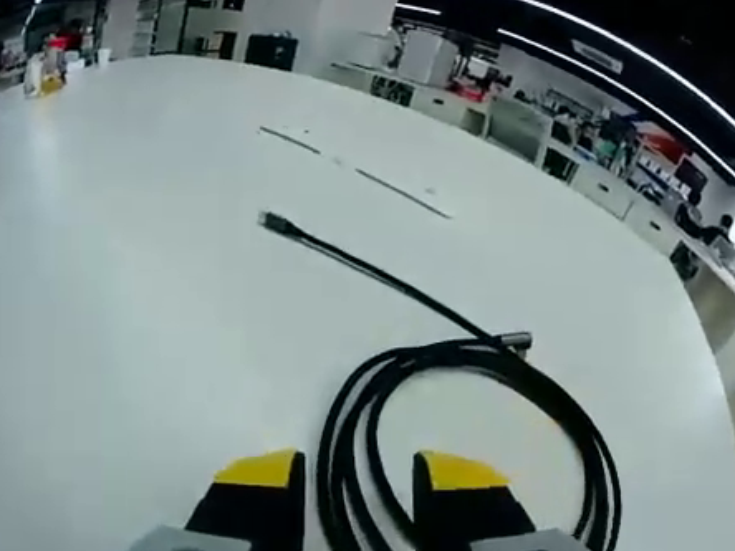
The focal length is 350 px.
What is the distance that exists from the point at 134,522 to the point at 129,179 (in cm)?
29.5

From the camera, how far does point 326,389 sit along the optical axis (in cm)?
15.7

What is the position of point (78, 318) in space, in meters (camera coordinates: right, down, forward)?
(-0.157, 0.020, 0.141)

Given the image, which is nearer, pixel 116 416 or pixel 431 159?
pixel 116 416

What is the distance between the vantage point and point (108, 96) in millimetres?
547

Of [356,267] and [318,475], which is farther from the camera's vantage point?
[356,267]

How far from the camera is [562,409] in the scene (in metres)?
0.18

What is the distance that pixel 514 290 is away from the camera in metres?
0.28

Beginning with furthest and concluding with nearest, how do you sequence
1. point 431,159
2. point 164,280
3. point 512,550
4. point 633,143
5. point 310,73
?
point 633,143, point 310,73, point 431,159, point 164,280, point 512,550

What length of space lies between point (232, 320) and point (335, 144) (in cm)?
35.4

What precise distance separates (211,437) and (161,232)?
0.526 feet

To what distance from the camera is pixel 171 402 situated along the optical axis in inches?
5.01

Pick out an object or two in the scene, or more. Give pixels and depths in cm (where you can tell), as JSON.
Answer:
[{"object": "small plug", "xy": [272, 222], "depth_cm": 25.0}, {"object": "bottle", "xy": [53, 67]}, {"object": "white table", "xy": [108, 331], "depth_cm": 14.2}]

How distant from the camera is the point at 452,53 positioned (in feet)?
7.13

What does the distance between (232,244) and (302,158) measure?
20.2 centimetres

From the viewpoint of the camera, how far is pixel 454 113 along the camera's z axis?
2.11 meters

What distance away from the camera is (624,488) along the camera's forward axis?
14.0cm

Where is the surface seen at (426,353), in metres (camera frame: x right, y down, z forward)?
(0.032, 0.042, 0.183)
